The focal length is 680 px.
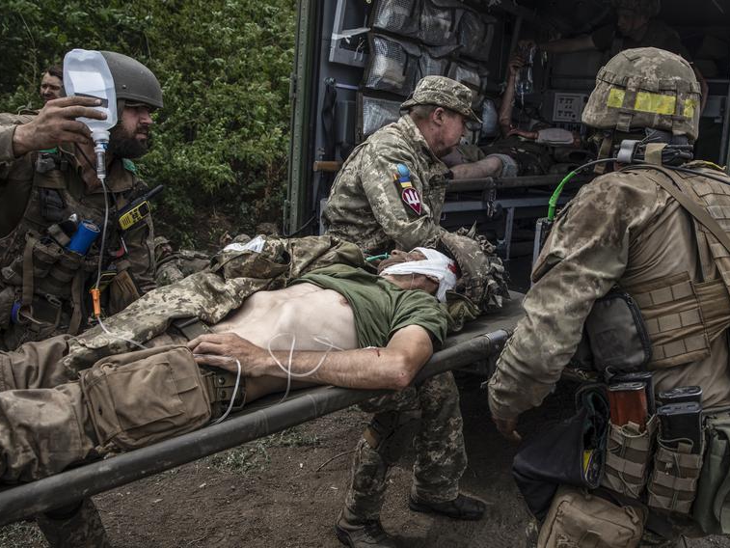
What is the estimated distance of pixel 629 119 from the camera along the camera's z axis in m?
2.11

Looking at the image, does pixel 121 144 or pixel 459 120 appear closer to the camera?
pixel 121 144

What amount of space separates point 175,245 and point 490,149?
9.53 ft

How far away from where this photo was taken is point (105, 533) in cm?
254

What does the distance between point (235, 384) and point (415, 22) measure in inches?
133

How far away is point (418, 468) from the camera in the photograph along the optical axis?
302 centimetres

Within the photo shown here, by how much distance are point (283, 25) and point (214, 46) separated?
3.29 feet

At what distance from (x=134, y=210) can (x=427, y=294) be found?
133 centimetres

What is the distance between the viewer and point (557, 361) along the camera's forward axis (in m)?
1.89

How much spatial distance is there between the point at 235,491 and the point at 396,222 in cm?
151

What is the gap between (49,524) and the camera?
238 cm

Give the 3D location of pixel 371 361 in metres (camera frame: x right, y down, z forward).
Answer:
(0.02, 0.30, 2.29)

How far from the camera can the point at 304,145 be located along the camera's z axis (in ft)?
13.5

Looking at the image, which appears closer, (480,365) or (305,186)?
(480,365)

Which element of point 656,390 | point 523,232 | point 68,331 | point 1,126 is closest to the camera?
point 656,390

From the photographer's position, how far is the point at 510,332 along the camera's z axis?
2.86 meters

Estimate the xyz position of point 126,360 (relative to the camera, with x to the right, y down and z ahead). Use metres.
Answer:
(-0.74, 0.27, 2.14)

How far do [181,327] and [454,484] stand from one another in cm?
142

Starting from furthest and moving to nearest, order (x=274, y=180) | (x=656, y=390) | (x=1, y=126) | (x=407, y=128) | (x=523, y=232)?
(x=274, y=180) > (x=523, y=232) > (x=407, y=128) > (x=1, y=126) > (x=656, y=390)

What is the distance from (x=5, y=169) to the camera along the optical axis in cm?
264

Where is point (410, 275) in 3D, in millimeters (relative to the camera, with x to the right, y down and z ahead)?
(199, 6, 2964)

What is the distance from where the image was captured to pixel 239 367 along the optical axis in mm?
2195

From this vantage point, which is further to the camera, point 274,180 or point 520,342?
point 274,180
